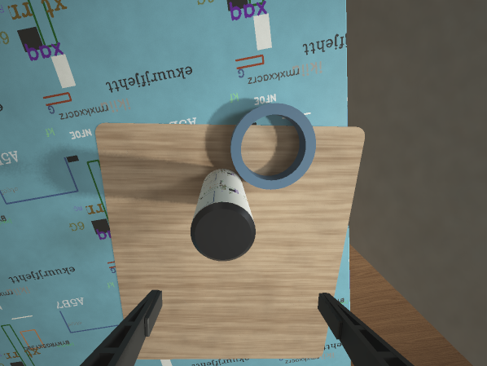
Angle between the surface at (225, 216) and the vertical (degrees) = 90
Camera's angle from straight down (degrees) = 16
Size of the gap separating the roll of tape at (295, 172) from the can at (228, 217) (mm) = 4
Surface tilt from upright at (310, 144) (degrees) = 90
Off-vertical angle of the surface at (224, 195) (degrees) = 0
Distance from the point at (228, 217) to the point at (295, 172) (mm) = 139
